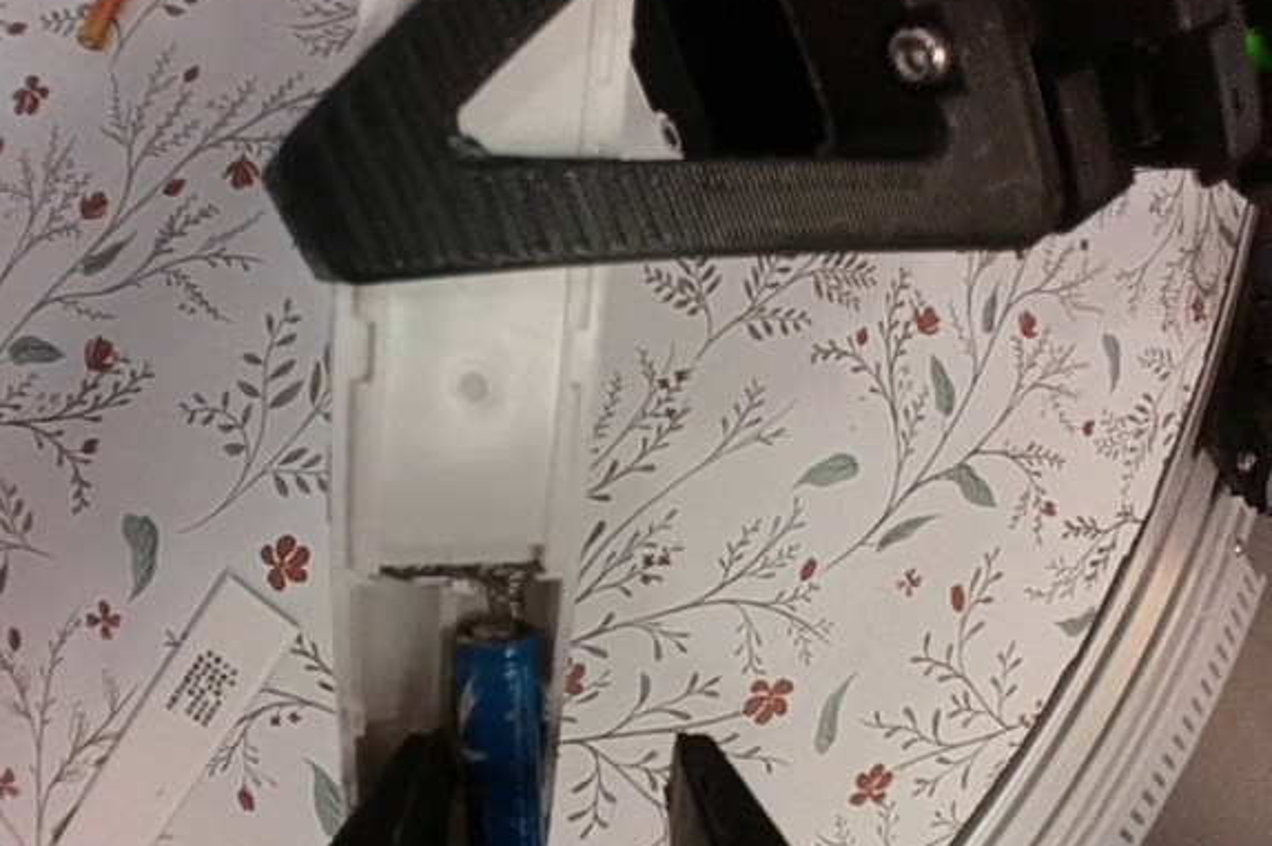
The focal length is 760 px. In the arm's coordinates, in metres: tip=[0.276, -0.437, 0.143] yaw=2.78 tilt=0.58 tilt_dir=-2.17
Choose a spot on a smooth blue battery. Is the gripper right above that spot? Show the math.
Smooth blue battery: at (497, 647)
Going straight down, the gripper lands at: (559, 772)
Gap right in the image ≈ -0.009 m
Gap up in the image ≈ 0.020 m
Image right, in the arm's axes = (cos(yaw), sin(yaw)) = (cos(2.78), sin(2.78)) = (-0.935, 0.354)
Image up, in the arm's axes = (-sin(yaw), cos(yaw)) = (-0.354, -0.935)
Move = gap right * image right + gap up * image up = -0.009 * (-0.935, 0.354) + 0.020 * (-0.354, -0.935) = (0.001, -0.022) m
Target = tip + move = (0.276, -0.437) + (0.001, -0.022) = (0.277, -0.459) m
Distance to move = sqrt(0.001^2 + (-0.022)^2) = 0.022 m
Lined up (within 0.02 m)? 0.022 >= 0.02, so no
